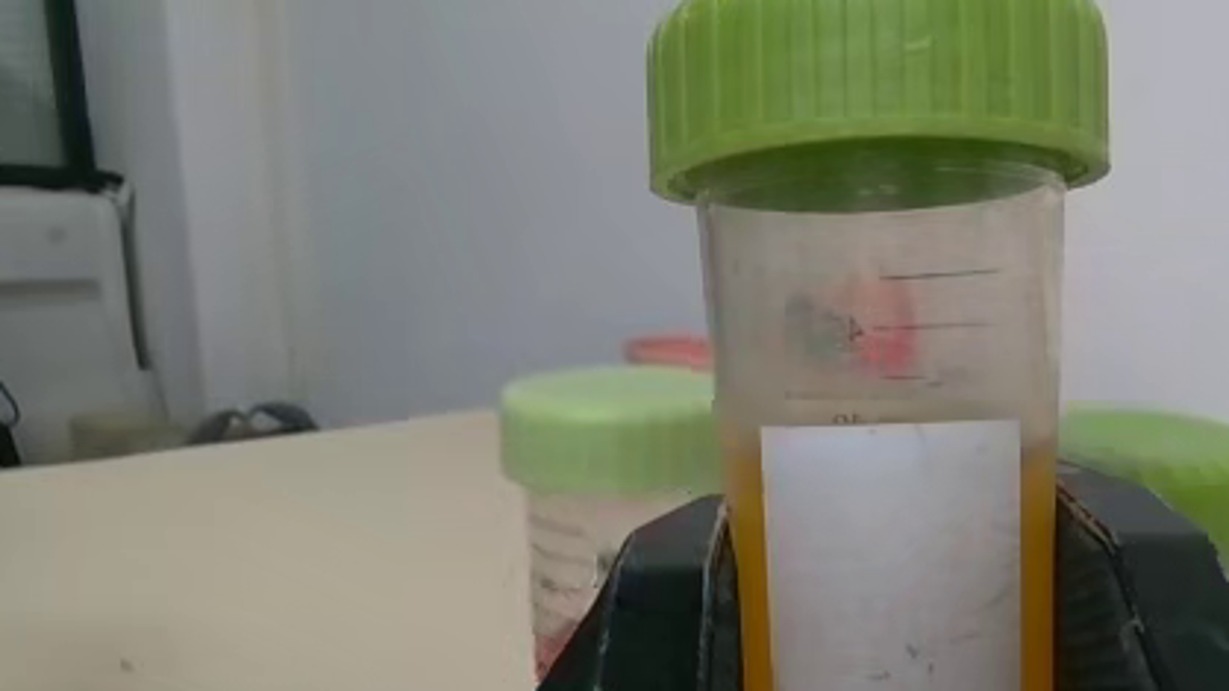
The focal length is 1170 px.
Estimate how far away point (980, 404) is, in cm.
8.0
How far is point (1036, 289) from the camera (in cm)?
8.3
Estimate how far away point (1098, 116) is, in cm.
8.2
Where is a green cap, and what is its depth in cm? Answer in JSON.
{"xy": [854, 48], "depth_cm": 7.3}
